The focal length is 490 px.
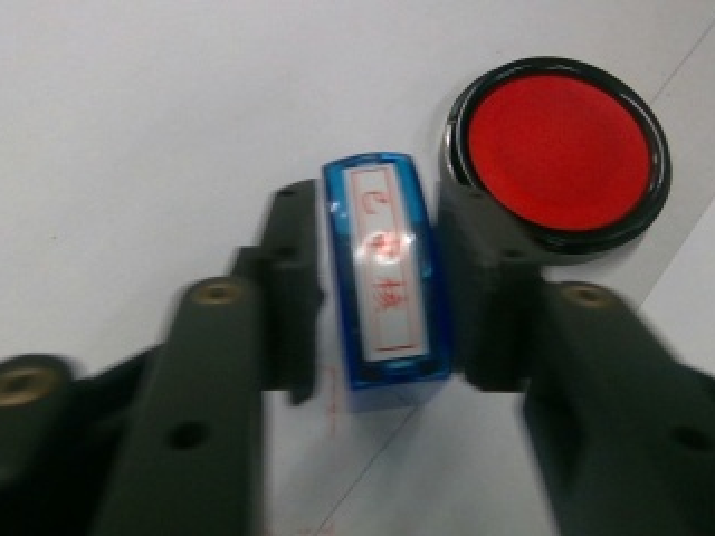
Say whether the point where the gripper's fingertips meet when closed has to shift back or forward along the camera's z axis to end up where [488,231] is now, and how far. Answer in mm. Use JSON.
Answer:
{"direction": "back", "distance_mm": 18}

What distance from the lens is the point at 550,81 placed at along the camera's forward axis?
157 millimetres

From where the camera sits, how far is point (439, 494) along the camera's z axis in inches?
5.00

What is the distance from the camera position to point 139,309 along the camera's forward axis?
5.60 inches

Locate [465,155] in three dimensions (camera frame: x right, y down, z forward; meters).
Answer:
(0.033, -0.034, 0.147)

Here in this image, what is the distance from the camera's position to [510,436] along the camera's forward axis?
0.13 meters

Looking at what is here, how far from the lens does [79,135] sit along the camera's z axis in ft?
0.53

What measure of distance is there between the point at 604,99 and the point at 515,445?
0.11m

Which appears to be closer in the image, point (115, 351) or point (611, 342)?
point (611, 342)

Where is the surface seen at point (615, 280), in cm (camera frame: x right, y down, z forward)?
(7.8, 0.4, 14.8)

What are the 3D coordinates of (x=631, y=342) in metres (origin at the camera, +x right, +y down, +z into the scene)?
(0.038, 0.010, 0.068)

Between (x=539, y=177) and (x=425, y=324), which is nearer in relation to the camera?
(x=425, y=324)

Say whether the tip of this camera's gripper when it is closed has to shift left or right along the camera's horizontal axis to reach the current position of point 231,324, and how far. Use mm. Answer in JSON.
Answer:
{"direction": "left", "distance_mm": 20}

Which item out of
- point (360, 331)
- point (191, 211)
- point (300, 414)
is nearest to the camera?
point (360, 331)

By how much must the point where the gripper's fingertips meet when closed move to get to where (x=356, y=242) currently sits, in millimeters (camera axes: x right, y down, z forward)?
(-2, -1, -11)

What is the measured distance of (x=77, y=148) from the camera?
0.528ft

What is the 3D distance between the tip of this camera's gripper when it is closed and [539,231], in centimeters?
6.0

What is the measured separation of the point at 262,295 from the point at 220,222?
77 mm

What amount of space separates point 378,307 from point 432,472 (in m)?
0.06

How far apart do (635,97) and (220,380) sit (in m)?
0.16

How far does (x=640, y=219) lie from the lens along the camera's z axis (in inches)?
5.58

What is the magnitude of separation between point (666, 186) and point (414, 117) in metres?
0.08

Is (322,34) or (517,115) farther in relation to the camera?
(322,34)

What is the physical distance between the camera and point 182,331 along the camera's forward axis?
0.225 ft

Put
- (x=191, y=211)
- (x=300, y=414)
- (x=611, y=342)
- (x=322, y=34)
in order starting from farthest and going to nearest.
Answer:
(x=322, y=34) → (x=191, y=211) → (x=300, y=414) → (x=611, y=342)

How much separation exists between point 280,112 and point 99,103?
0.06 meters

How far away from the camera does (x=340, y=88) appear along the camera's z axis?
171 mm
